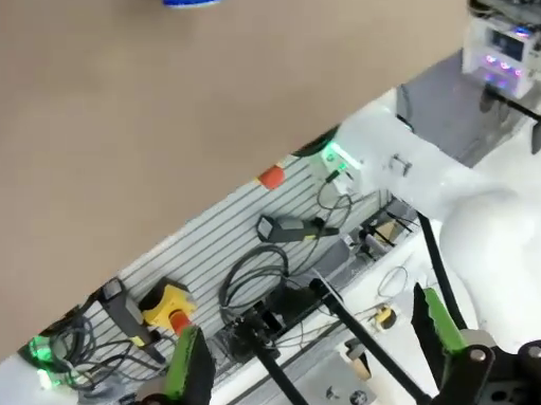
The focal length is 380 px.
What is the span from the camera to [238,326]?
2.992 feet

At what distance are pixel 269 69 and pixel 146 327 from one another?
529mm

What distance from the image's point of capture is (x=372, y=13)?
44.1 cm

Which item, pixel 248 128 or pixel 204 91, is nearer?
pixel 204 91

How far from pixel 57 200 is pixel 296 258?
65.8 cm

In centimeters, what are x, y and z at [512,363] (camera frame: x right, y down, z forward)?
(6.9, 4.6, 8.7)

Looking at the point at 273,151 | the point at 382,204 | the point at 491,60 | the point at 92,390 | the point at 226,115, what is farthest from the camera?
the point at 491,60

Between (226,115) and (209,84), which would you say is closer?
(209,84)

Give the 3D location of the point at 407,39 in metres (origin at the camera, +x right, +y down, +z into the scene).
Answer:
(0.199, -0.244, 0.508)

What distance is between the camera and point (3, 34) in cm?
22.8

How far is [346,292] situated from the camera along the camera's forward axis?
38.98 inches

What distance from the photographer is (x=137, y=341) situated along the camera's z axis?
678 mm

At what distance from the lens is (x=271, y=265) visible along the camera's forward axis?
0.878 m

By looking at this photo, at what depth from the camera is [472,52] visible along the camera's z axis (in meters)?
2.387

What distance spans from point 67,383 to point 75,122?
1.731 feet

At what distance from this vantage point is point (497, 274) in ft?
1.535

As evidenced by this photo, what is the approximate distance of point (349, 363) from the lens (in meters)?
1.147

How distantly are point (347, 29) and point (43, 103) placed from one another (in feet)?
1.152

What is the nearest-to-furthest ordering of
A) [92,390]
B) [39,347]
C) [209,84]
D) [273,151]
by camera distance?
1. [209,84]
2. [273,151]
3. [39,347]
4. [92,390]

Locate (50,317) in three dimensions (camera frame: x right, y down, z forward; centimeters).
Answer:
(-27.6, 13.9, 40.8)

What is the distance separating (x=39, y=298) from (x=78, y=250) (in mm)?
84

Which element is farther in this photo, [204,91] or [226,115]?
[226,115]

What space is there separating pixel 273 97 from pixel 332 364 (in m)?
0.958
